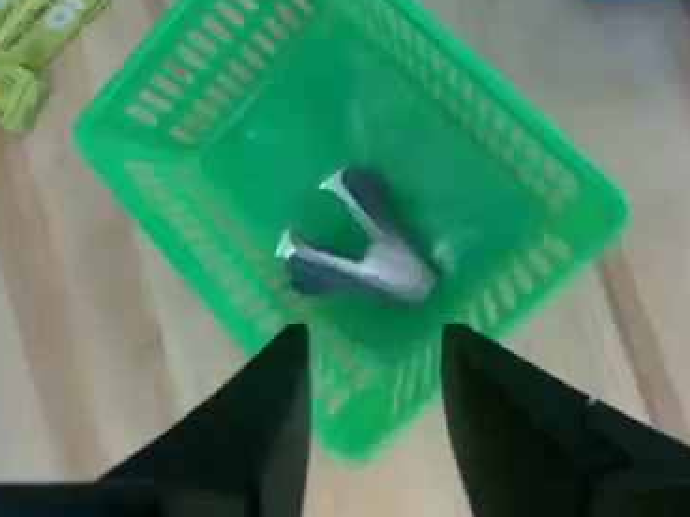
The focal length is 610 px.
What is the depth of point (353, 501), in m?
0.240
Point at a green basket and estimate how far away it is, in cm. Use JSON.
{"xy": [299, 77], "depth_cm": 24.7}
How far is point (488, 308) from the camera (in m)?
0.195
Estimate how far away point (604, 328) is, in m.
0.213
